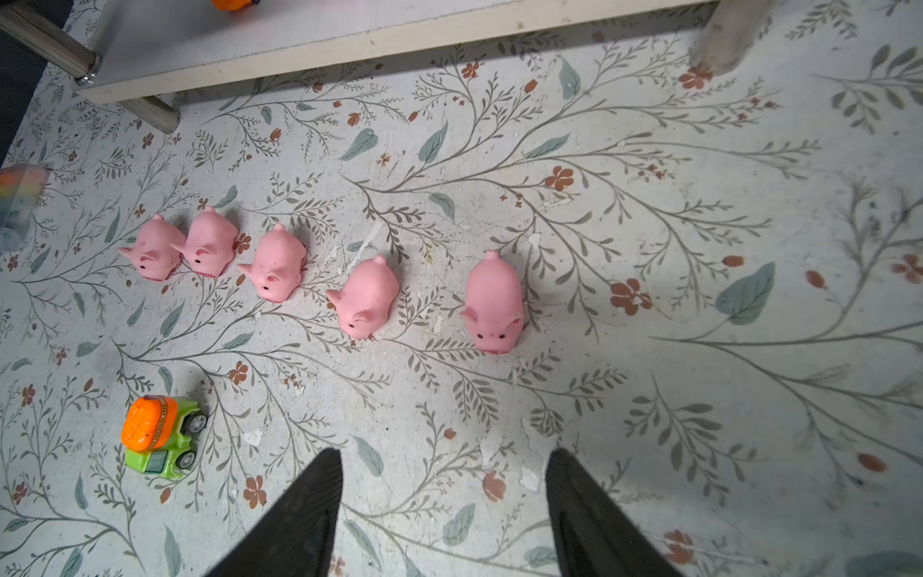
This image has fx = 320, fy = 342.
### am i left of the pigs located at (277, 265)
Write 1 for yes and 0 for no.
0

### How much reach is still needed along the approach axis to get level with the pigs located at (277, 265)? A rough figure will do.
It's 14 centimeters.

